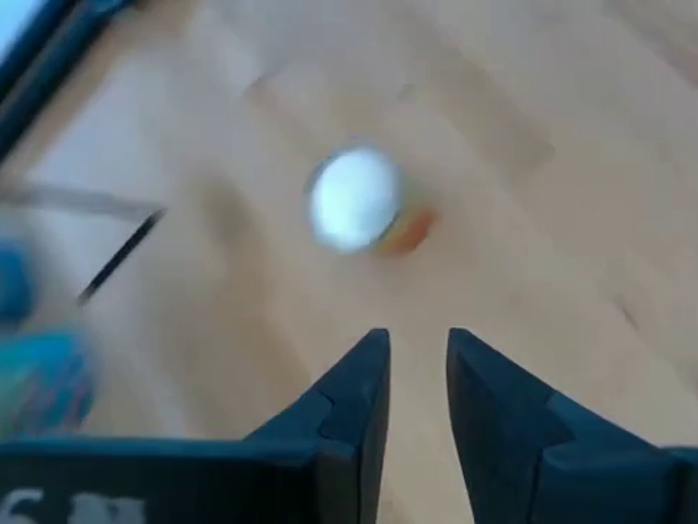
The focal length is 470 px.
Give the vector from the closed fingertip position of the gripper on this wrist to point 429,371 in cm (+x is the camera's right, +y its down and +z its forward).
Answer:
(5.2, 7.1, 28.0)

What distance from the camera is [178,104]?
0.499 meters

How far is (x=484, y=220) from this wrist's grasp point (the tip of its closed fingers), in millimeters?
288

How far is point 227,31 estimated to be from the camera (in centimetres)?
47.7

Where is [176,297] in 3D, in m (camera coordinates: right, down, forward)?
(-0.176, 0.037, 0.491)

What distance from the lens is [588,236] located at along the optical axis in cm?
34.6

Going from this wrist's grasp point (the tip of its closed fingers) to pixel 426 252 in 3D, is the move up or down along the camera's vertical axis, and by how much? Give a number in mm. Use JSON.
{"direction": "up", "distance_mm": 28}

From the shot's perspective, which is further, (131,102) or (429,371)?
(131,102)

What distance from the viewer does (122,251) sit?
521 millimetres

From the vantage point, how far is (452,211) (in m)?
0.386

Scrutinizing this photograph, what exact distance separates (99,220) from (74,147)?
94mm

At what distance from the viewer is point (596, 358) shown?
13.43 inches

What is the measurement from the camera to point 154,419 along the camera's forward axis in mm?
492

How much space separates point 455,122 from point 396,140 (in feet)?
0.172

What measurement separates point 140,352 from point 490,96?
1.401ft

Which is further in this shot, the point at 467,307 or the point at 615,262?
the point at 467,307

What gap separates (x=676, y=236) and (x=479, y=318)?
0.504 ft

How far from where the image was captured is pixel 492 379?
7.7 cm

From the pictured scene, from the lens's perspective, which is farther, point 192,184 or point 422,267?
point 192,184

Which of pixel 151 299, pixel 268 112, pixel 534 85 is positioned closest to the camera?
pixel 534 85

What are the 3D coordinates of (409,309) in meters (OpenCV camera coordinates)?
(0.051, 0.040, 0.397)

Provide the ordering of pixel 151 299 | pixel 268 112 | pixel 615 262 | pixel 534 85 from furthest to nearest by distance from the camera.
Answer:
1. pixel 151 299
2. pixel 268 112
3. pixel 534 85
4. pixel 615 262

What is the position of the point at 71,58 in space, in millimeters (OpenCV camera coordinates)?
(-315, -231, 551)

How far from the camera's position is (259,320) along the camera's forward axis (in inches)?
17.83

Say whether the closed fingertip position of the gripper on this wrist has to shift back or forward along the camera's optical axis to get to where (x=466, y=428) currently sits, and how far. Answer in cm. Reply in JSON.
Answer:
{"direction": "back", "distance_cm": 2.1}

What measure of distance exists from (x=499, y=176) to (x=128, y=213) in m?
0.387

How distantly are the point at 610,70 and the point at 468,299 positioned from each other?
0.666ft
